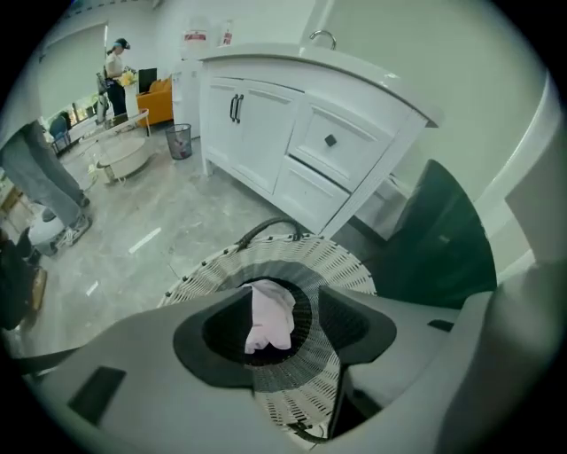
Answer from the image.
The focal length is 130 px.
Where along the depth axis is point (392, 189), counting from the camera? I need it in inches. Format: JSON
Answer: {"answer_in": 25.9}
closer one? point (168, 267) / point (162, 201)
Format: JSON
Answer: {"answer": "point (168, 267)"}
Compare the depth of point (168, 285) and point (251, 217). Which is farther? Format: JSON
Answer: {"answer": "point (251, 217)"}
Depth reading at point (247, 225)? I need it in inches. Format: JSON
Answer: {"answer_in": 29.0}
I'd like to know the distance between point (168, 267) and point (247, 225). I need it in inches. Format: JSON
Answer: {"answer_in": 18.0}
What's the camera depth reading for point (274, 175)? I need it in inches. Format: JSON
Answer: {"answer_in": 22.3}
